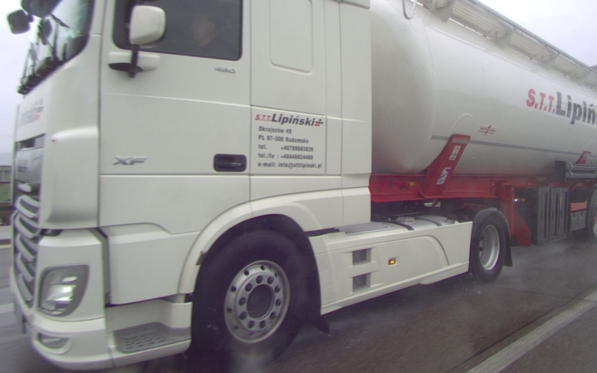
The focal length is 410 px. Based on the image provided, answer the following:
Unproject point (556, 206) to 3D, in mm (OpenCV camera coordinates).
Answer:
(4510, 331, 7192)

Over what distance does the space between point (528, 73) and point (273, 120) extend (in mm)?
4975

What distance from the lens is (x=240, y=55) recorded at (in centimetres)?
290

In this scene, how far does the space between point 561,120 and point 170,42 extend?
22.9 ft

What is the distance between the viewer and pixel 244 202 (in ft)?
9.95

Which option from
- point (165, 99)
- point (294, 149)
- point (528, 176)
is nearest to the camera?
point (165, 99)

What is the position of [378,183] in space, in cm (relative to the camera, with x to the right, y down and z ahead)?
(78, -3, 401)

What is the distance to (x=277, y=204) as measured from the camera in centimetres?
321

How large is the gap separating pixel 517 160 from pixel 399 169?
2620mm

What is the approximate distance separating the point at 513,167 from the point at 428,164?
2505mm

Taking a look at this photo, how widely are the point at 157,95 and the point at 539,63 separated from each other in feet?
22.4

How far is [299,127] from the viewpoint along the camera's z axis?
11.0 ft

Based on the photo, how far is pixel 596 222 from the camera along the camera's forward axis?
26.2 ft

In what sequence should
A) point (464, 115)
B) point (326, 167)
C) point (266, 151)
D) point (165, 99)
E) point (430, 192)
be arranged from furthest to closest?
point (430, 192), point (464, 115), point (326, 167), point (266, 151), point (165, 99)

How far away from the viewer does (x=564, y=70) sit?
8556 millimetres

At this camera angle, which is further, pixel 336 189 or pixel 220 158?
pixel 336 189

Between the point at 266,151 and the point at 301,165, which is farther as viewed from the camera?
the point at 301,165

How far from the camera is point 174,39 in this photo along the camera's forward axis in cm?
252

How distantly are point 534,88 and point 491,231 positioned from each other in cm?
224

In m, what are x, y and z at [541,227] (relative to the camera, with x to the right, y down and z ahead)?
(3.94, 0.64, 6.68)

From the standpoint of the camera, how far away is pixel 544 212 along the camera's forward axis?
6.62 meters

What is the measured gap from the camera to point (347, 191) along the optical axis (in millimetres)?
3722

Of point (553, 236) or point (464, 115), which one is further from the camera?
point (553, 236)
